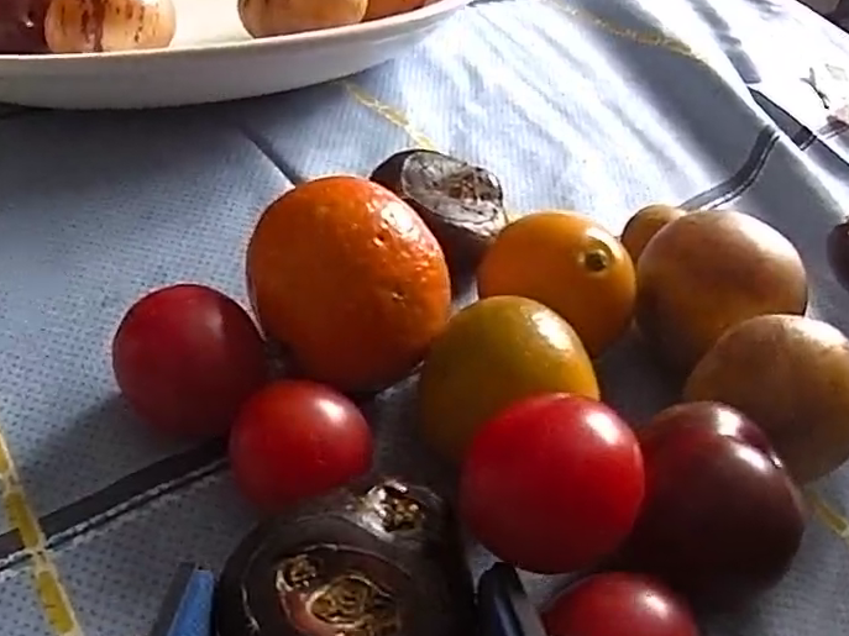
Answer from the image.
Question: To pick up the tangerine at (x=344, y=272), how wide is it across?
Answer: Around 3.9 centimeters.

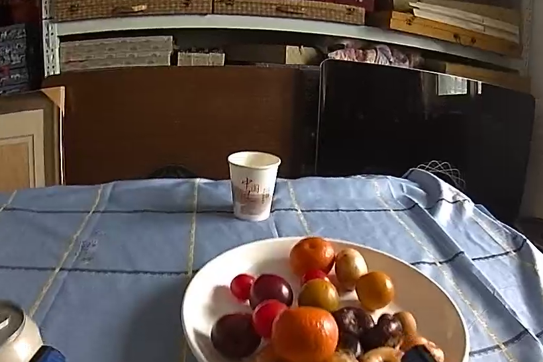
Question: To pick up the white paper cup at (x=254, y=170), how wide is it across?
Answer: Around 5.9 centimeters.

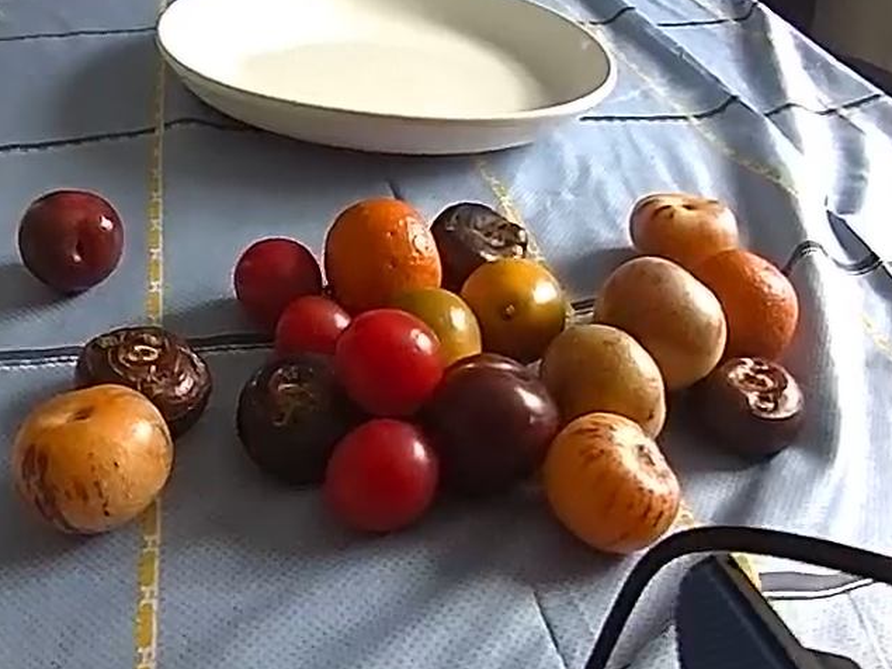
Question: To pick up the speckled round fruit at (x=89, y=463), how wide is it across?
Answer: Around 4.4 centimeters.

